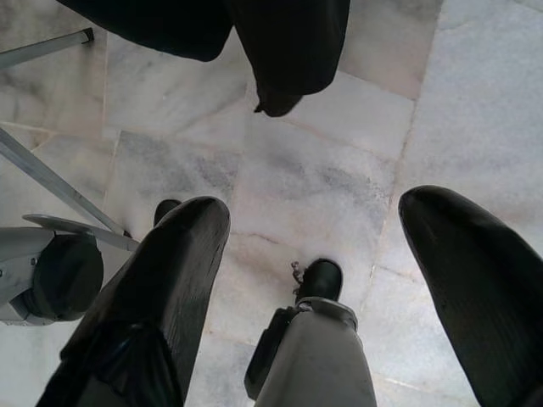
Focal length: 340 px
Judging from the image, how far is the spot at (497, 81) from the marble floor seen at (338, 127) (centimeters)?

My estimate is 28.4 cm.

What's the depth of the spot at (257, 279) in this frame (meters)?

0.648 m, roughly.

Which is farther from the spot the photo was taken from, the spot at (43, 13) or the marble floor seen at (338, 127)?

I think the spot at (43, 13).

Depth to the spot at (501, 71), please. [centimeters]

Roughly 59.4 cm from the viewpoint.

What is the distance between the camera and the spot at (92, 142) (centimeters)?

I'd say 70.9 cm.

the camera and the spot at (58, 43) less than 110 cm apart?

Yes.

